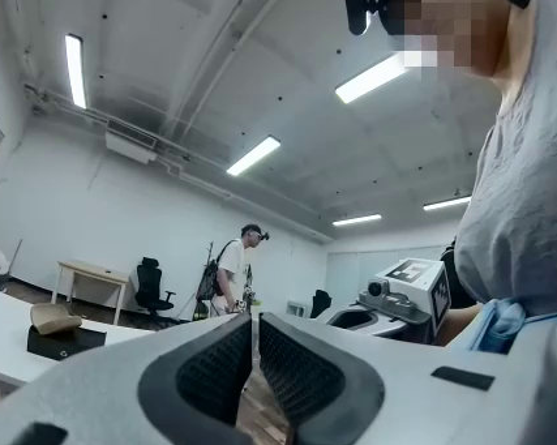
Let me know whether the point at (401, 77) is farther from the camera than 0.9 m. Yep.
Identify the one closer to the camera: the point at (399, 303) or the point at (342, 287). point at (399, 303)
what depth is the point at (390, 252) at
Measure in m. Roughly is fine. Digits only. 5.1
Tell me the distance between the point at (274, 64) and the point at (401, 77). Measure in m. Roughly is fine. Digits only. 1.7
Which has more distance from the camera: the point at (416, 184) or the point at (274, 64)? point at (416, 184)
